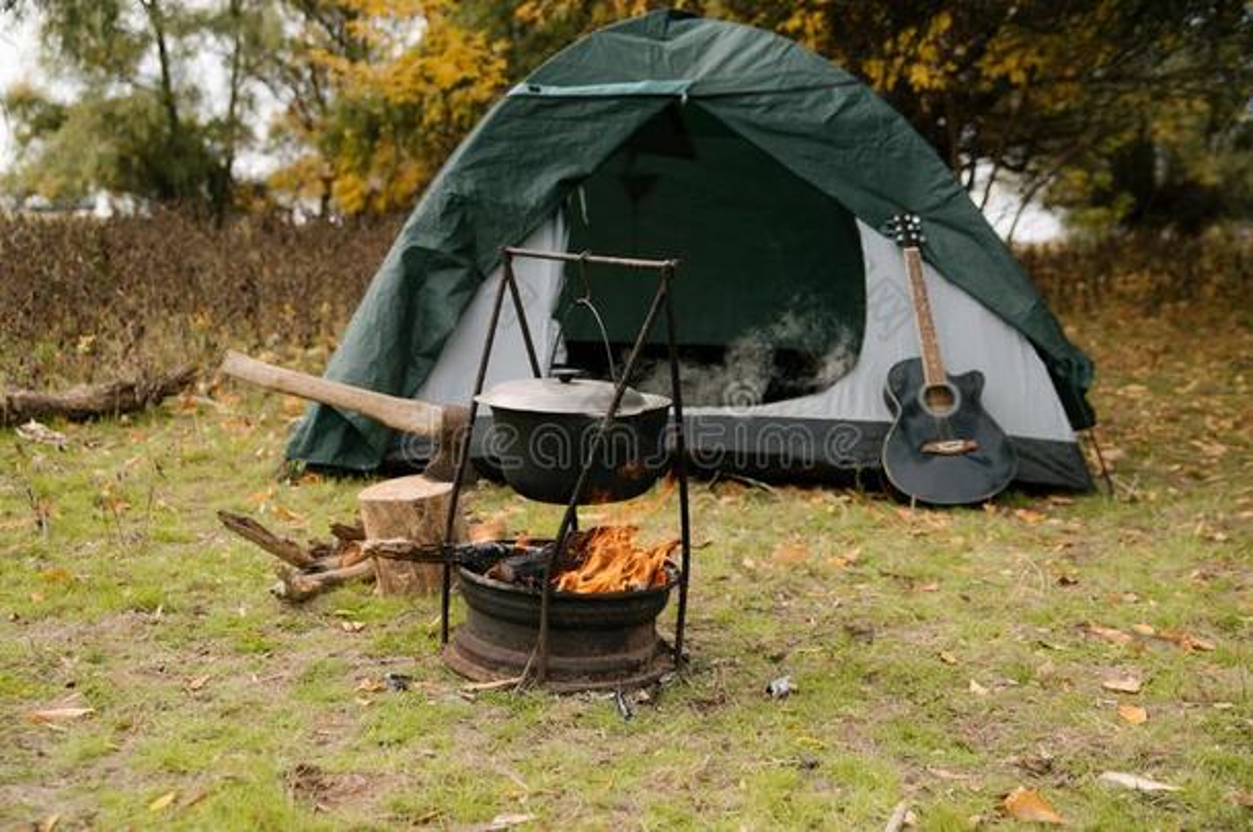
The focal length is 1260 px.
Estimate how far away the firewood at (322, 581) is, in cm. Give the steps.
Opposite edges: (272, 586), (374, 578)
Physical size ~ 35.5 cm
Size in the image = sqrt((374 - 272)**2 + (586 - 578)**2) = 102 px
Distance = focal length * physical size / size in the image = 1260 * 35.5 / 102 = 438.5 cm
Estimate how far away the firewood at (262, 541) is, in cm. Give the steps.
Opposite edges: (217, 512), (315, 565)
Physical size ~ 39.6 cm
Size in the image = sqrt((315 - 217)**2 + (565 - 512)**2) = 111 px
Distance = focal length * physical size / size in the image = 1260 * 39.6 / 111 = 449.5 cm
